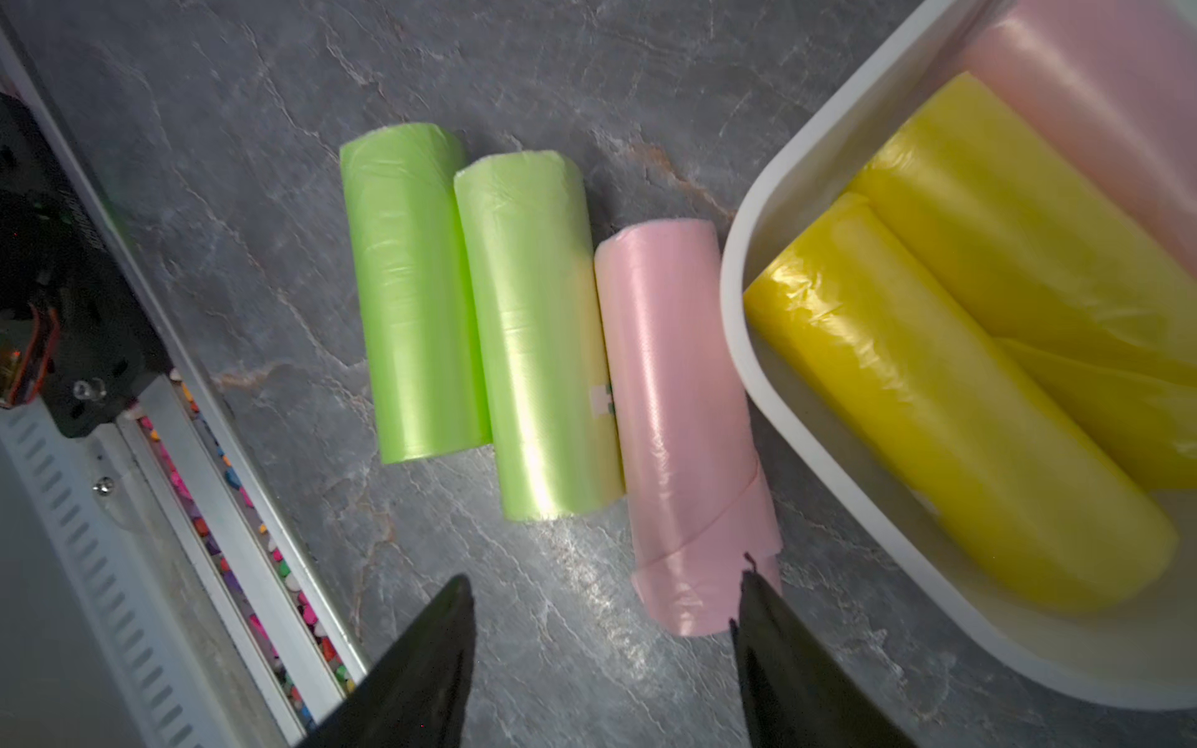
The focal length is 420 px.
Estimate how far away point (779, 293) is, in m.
0.137
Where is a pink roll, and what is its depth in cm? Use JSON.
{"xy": [700, 502], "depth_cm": 13.3}
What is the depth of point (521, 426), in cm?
14.7
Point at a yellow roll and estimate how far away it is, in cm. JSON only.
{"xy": [1037, 502], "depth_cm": 11.7}
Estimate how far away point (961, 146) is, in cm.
12.6
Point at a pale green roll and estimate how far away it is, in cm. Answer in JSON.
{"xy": [521, 198], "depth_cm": 15.3}
